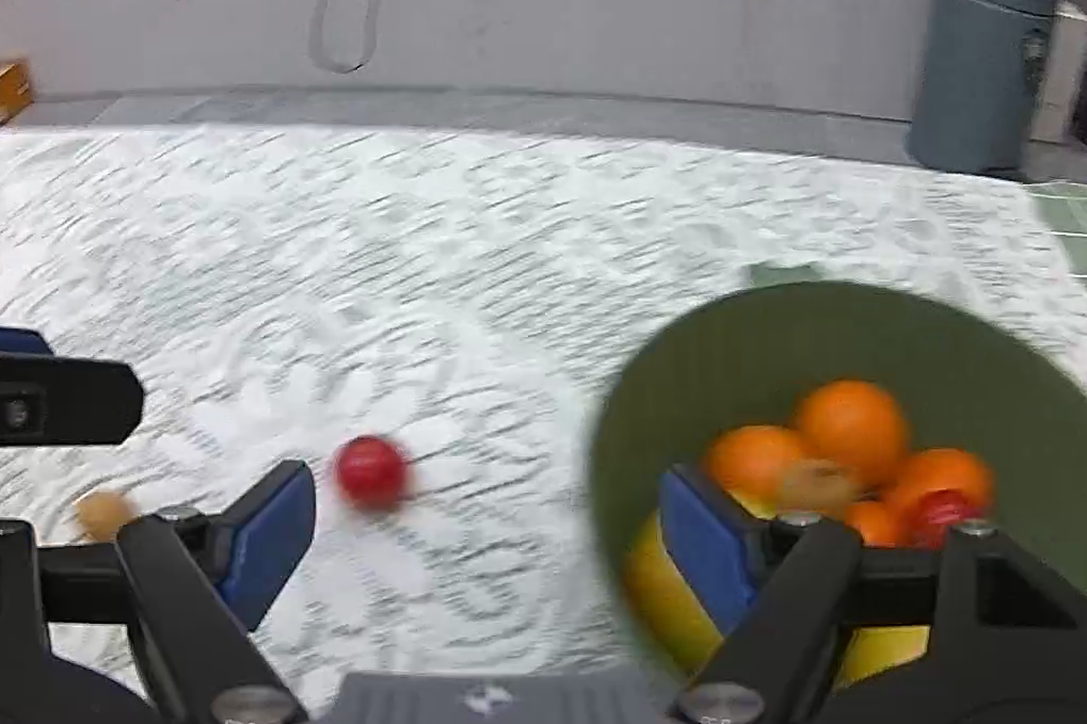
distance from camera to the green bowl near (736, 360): 29 cm
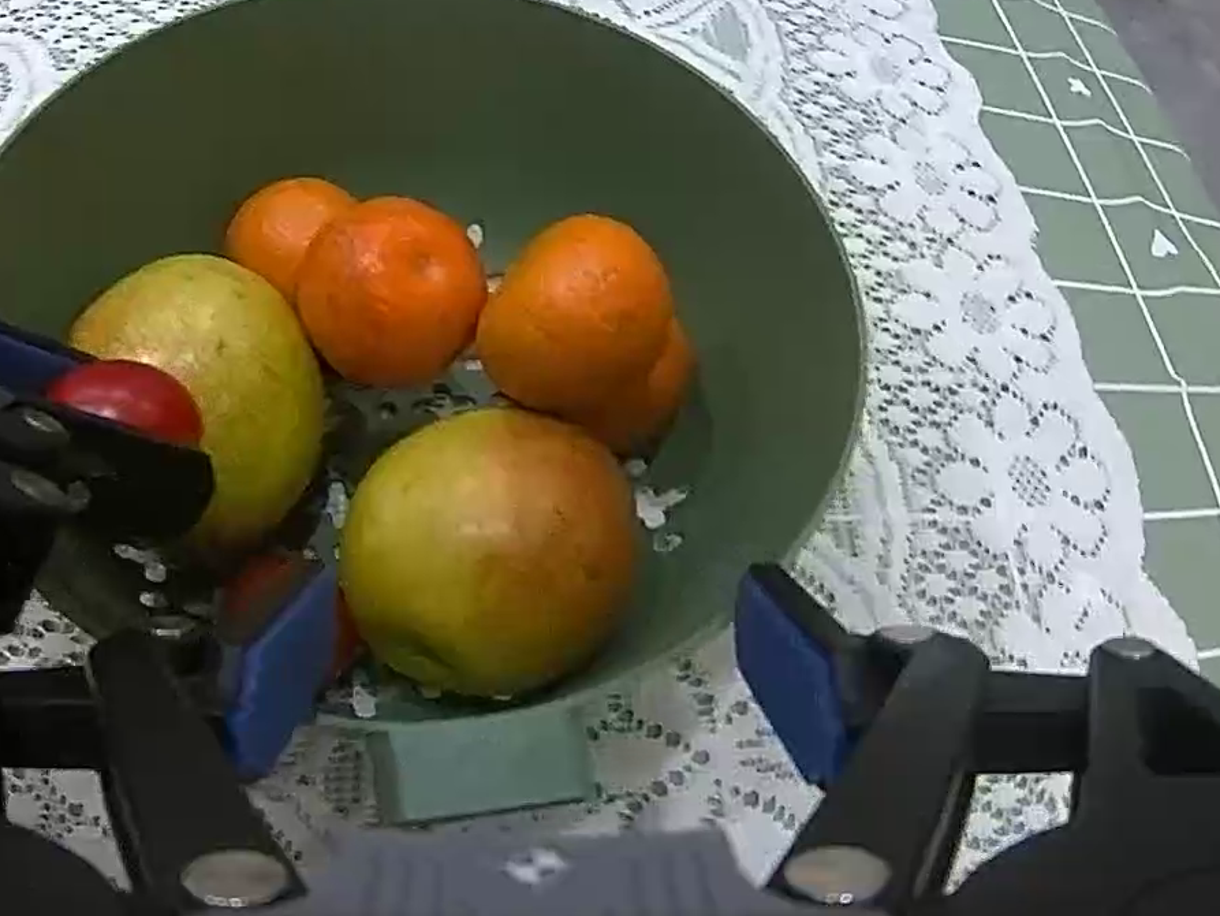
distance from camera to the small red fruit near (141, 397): 17 cm
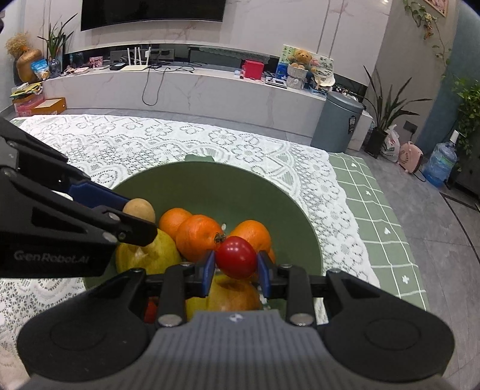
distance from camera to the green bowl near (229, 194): 25 cm
